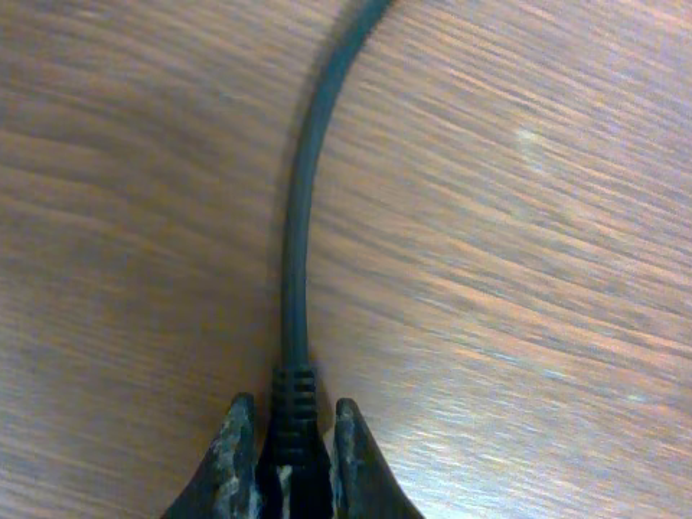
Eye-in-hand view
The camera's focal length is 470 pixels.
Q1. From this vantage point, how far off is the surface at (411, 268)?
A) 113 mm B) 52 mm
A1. A) 113 mm

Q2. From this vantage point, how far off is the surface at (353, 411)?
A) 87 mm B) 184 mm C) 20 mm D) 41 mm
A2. A) 87 mm

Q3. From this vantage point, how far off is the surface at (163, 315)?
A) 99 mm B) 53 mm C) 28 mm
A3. A) 99 mm

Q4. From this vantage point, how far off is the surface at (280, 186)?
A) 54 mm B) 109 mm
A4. B) 109 mm

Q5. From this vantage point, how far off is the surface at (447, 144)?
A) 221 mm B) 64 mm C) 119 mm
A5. C) 119 mm

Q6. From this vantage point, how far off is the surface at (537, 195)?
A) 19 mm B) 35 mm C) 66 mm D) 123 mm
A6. D) 123 mm

